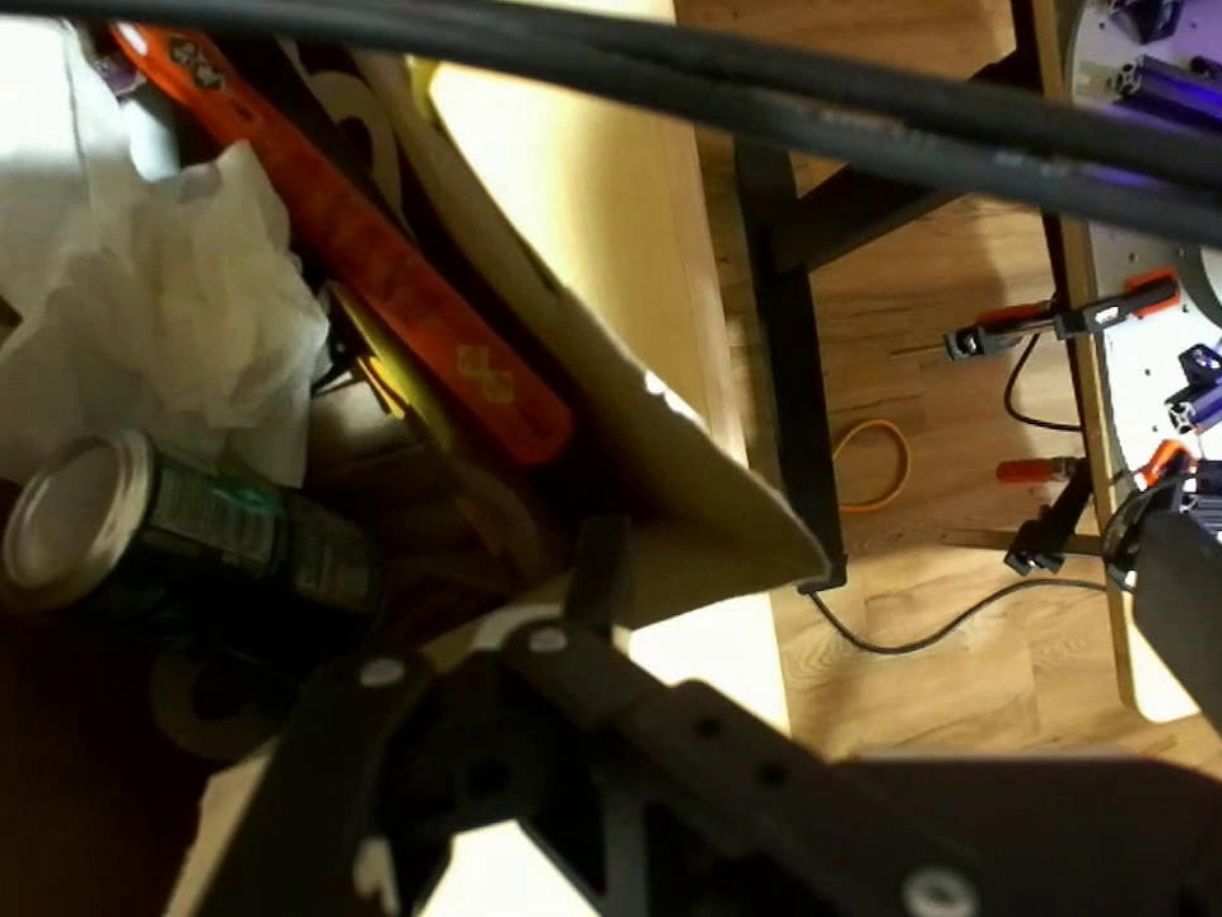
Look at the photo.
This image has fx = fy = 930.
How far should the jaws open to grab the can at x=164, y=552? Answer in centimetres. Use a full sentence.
A gripper closing on the can at x=164, y=552 needs an opening of about 6 cm.
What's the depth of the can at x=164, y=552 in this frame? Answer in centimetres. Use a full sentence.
The z-distance from the camera to the can at x=164, y=552 is 26 cm.
